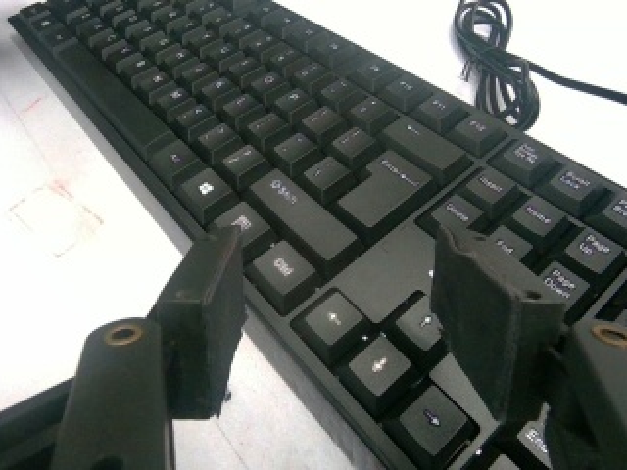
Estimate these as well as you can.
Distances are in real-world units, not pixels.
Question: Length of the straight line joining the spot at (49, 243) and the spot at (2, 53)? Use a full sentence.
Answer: Between the spot at (49, 243) and the spot at (2, 53), the distance is 17.8 centimetres.

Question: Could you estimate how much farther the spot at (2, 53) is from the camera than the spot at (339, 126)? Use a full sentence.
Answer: The difference in camera distance, the spot at (2, 53) minus the spot at (339, 126), is 9.0 centimetres.

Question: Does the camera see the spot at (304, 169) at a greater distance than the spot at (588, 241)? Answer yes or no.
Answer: yes

